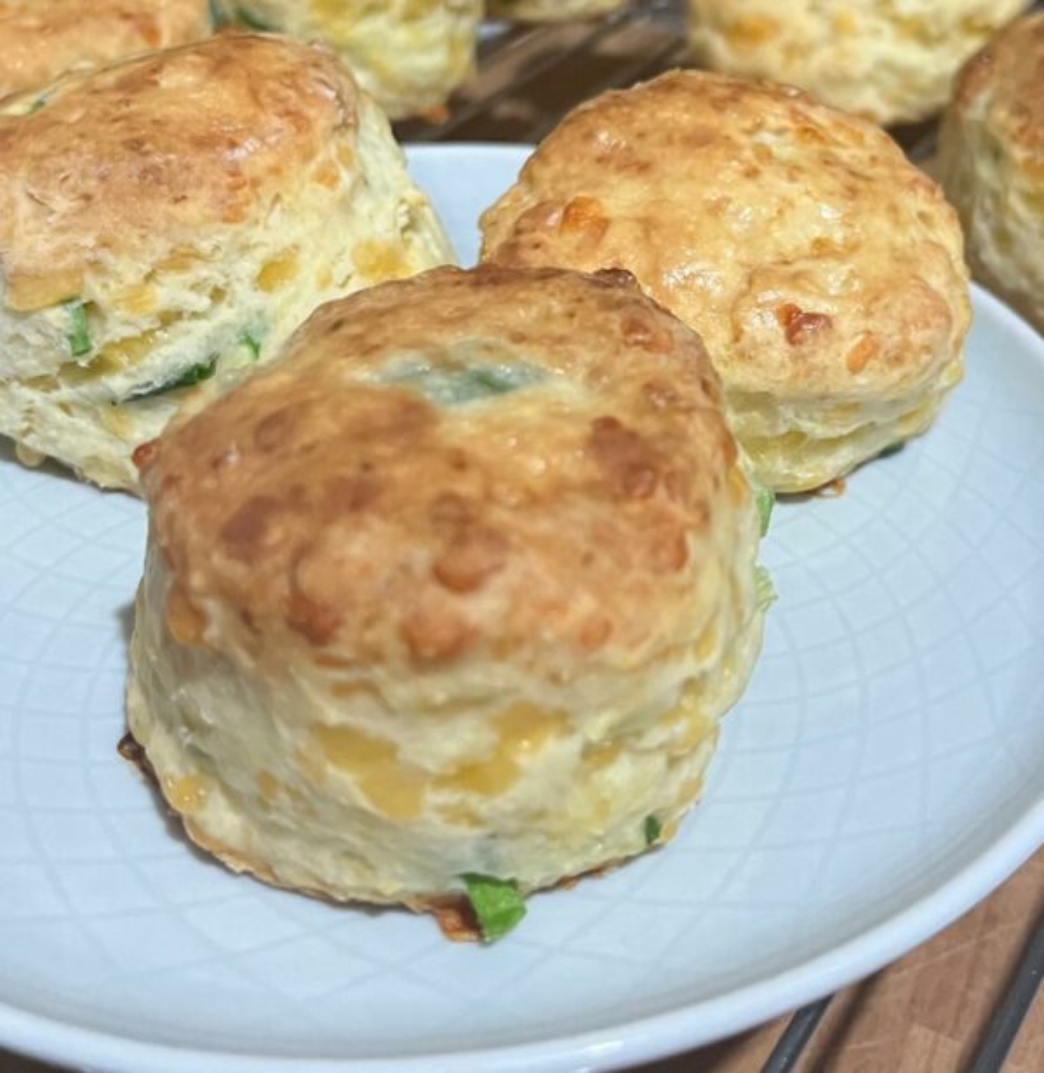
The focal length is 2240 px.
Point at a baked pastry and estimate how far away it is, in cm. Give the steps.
Position in the image: (446, 592)
Edge pixels: (206, 847), (686, 331)
Apparent size = √((686 - 206)² + (847 - 331)²) = 705 px
Real size ≈ 7.1 cm
Depth = focal length × real size / apparent size = 2240 × 7.1 / 705 = 22.6 cm
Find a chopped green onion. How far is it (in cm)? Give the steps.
Position in the image: (463, 379)
Edge pixels: (381, 381), (547, 374)
Apparent size = √((547 - 381)² + (381 - 374)²) = 166 px
Real size ≈ 1.8 cm
Depth = focal length × real size / apparent size = 2240 × 1.8 / 166 = 24.3 cm
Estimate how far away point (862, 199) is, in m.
0.290
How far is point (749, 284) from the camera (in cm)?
27.9
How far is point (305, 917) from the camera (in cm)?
23.3
